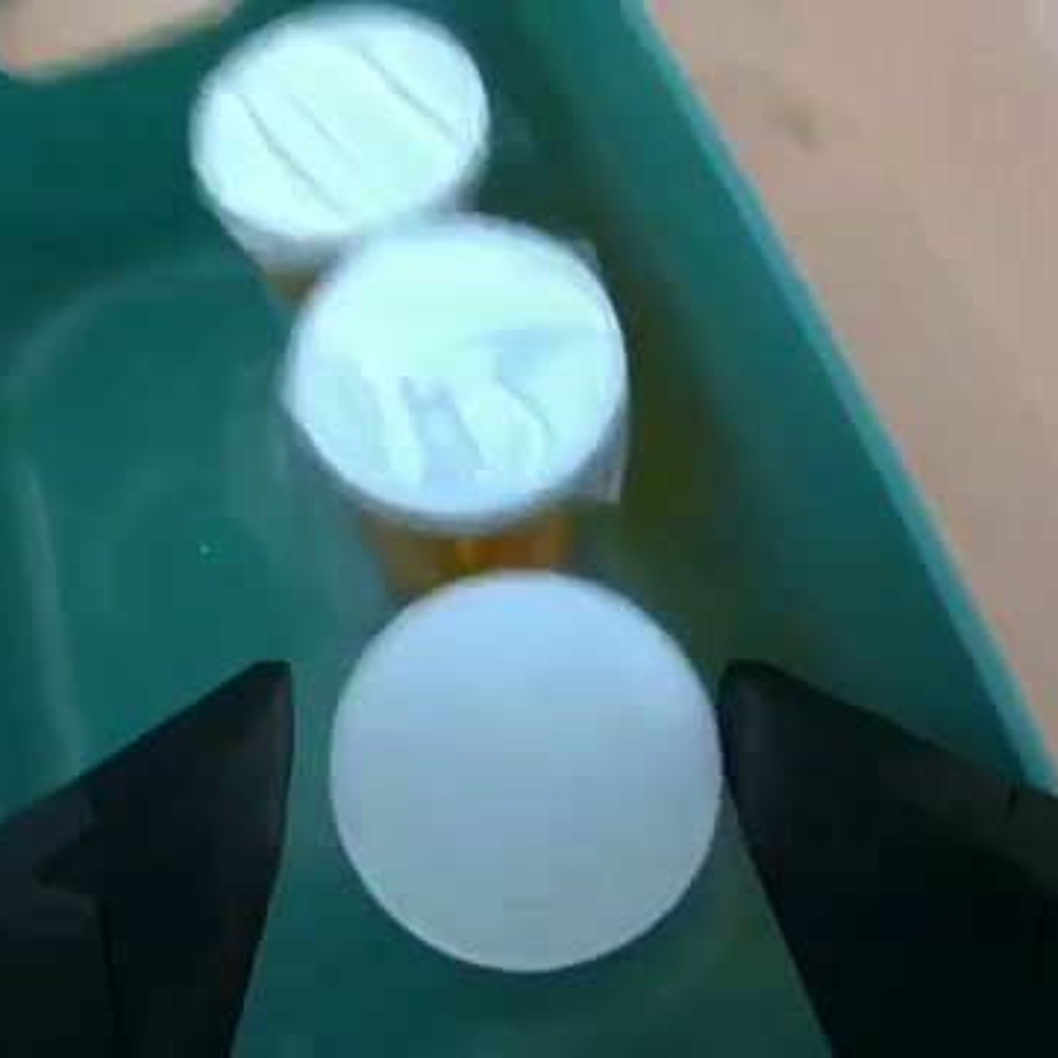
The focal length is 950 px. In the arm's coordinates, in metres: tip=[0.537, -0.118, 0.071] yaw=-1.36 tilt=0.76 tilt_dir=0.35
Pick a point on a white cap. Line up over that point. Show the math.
White cap: pixel (521, 730)
Going straight down, the gripper lands at: (505, 695)
Error right in the picture ≈ 0.001 m
Error up in the picture ≈ -0.004 m
Picture right, in the arm's axes = (cos(yaw), sin(yaw)) = (cos(-1.36), sin(-1.36)) = (0.209, -0.978)
Picture up, in the arm's axes = (-sin(yaw), cos(yaw)) = (0.978, 0.209)
Move = error right × picture right + error up × picture up = 0.001 × (0.209, -0.978) + (-0.004) × (0.978, 0.209) = (-0.004, -0.002) m
Goal = tip + move = (0.537, -0.118) + (-0.004, -0.002) = (0.533, -0.120) m
Distance to move = √((-0.004)² + (-0.002)²) = 0.004 m
Already lined up (within 0.02 m)? 0.004 < 0.02, so yes
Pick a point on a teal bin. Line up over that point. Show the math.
Teal bin: pixel (86, 533)
Going straight down, the gripper lands at: (505, 695)
Error right in the picture ≈ -0.089 m
Error up in the picture ≈ 0.052 m
Picture right, in the arm's axes = (cos(yaw), sin(yaw)) = (cos(-1.36), sin(-1.36)) = (0.209, -0.978)
Picture up, in the arm's axes = (-sin(yaw), cos(yaw)) = (0.978, 0.209)
Move = error right × picture right + error up × picture up = -0.089 × (0.209, -0.978) + 0.052 × (0.978, 0.209) = (0.032, 0.098) m
Goal = tip + move = (0.537, -0.118) + (0.032, 0.098) = (0.569, -0.020) m
Distance to move = √(0.032² + 0.098²) = 0.103 m
Already lined up (within 0.02 m)? 0.103 ≥ 0.02, so no
